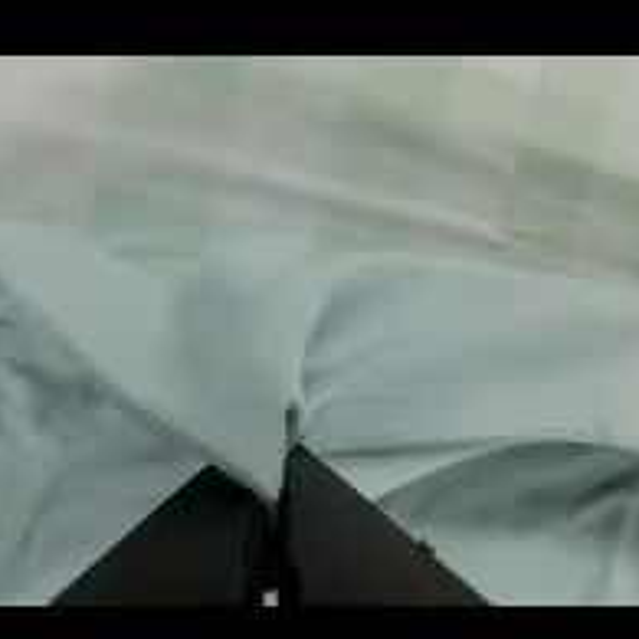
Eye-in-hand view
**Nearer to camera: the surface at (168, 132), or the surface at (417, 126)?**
the surface at (168, 132)

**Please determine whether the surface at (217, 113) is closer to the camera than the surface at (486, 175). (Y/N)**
Y

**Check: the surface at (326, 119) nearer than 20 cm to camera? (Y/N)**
N

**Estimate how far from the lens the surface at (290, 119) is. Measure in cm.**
26.7 cm

